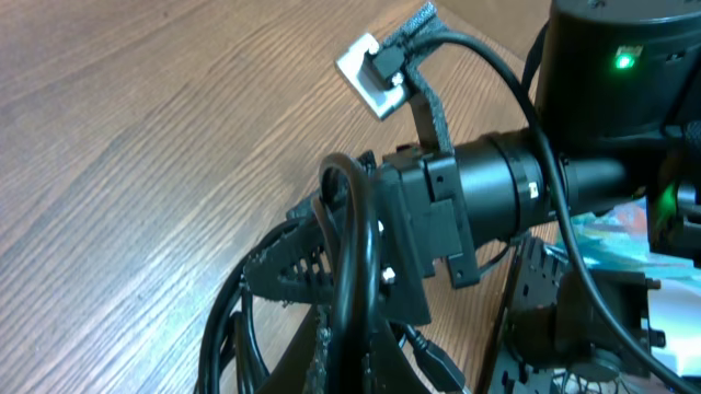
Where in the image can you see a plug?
(436,364)

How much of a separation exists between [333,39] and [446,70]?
0.680 ft

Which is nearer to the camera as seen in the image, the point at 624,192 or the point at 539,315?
the point at 624,192

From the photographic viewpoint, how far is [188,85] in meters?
0.45

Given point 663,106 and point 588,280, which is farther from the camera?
point 588,280

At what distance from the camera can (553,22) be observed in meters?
0.15

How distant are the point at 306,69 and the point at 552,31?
1.387 feet

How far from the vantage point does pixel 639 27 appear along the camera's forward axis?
125mm

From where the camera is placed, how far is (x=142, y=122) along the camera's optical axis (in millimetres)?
407

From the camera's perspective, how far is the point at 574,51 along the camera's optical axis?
143 millimetres

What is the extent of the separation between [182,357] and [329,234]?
266 mm

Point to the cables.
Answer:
(348, 263)

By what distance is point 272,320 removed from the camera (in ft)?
1.17

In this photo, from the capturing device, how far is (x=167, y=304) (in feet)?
1.09

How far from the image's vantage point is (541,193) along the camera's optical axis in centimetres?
17.7

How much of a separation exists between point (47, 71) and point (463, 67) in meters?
0.61

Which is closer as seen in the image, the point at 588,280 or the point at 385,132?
the point at 588,280

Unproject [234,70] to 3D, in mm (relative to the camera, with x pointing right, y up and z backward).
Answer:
(-159, 173, -482)

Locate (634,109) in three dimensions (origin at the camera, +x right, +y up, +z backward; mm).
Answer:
(120, 37, -149)
